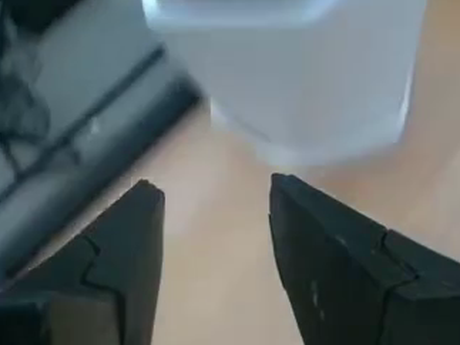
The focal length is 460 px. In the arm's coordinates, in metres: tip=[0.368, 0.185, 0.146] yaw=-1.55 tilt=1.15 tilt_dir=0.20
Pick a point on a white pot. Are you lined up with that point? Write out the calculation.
White pot: pixel (308, 32)
Where the gripper would land if lowered vertically: below the picture
Offset right in the picture ≈ 0.035 m
Offset up in the picture ≈ 0.079 m
Picture right, in the arm's axes = (cos(yaw), sin(yaw)) = (cos(-1.55), sin(-1.55)) = (0.021, -1.000)
Picture up, in the arm's axes = (-sin(yaw), cos(yaw)) = (1.000, 0.021)
Move = offset right * picture right + offset up * picture up = 0.035 * (0.021, -1.000) + 0.079 * (1.000, 0.021) = (0.080, -0.033) m
New position = tip + move = (0.368, 0.185) + (0.080, -0.033) = (0.448, 0.152) m
Length of the move = sqrt(0.080^2 + (-0.033)^2) = 0.087 m
Lined up (within 0.02 m)? 0.087 >= 0.02, so no
